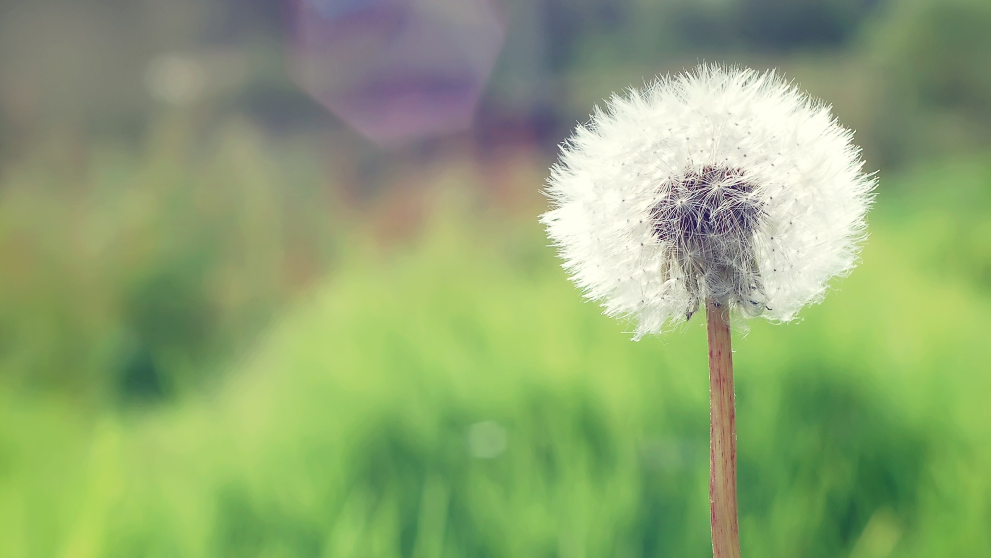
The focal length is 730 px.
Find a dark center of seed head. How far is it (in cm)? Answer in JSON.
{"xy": [713, 234], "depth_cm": 9.4}
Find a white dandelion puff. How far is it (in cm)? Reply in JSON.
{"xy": [707, 199], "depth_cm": 9.5}
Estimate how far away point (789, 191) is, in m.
0.095
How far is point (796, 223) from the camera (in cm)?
9.6
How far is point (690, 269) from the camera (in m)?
0.096
